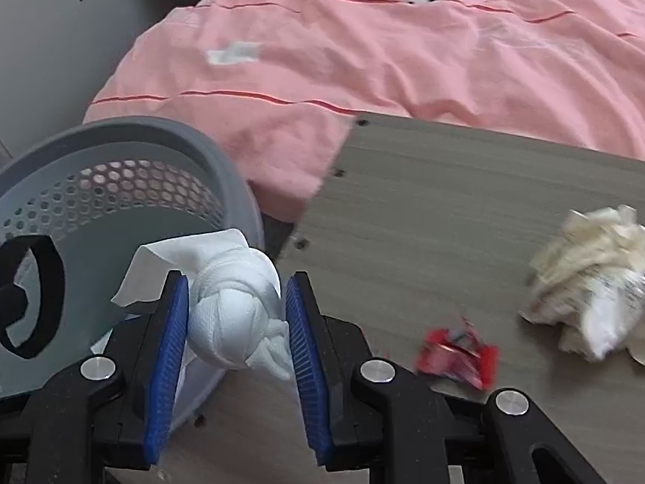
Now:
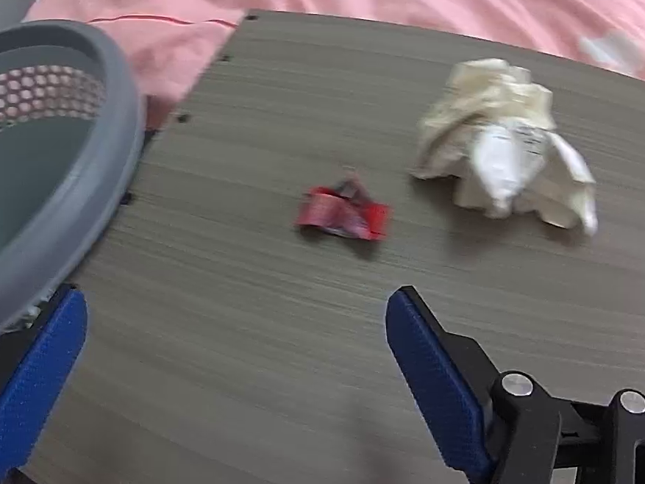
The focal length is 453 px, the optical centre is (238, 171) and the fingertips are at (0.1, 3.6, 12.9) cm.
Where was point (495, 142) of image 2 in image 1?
[603, 303]
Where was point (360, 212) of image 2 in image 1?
[475, 363]
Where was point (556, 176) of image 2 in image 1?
out of view
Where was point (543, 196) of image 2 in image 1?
[636, 337]
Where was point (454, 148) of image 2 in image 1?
[565, 301]
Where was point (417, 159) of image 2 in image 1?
[528, 304]
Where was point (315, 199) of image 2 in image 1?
[434, 348]
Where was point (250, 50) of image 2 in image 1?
[362, 164]
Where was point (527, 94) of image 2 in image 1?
[631, 237]
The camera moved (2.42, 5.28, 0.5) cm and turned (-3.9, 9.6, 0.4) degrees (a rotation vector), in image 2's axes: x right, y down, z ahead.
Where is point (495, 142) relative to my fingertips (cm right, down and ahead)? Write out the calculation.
In image 1: (603, 303)
Lens distortion: too large to triangulate
Estimated depth ~ 15.6 cm
Right of the camera ~ 10.0 cm
Down from the camera ~ -1.1 cm
Offset = (right, down, depth) - fingertips = (10.0, -1.1, 15.6) - (0.1, 3.6, 12.9) = (9.9, -4.7, 2.7) cm
Between the fingers? no
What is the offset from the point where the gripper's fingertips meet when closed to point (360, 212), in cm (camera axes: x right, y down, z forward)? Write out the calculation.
In image 1: (475, 363)
Lens distortion: too large to triangulate
Estimated depth ~ 17.7 cm
Right of the camera ~ 4.9 cm
Down from the camera ~ 1.7 cm
Offset = (right, down, depth) - fingertips = (4.9, 1.7, 17.7) - (0.1, 3.6, 12.9) = (4.8, -1.9, 4.8) cm
Between the fingers? no
